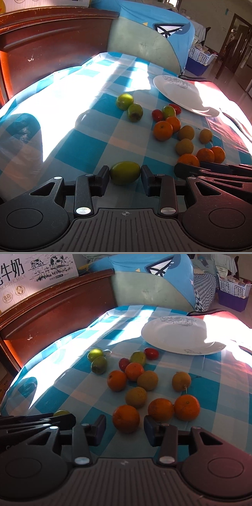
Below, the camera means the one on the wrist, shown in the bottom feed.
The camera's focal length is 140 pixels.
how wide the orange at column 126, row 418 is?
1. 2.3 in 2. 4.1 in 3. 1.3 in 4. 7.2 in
3.
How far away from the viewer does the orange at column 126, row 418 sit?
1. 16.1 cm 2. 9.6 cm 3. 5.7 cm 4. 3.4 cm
1.
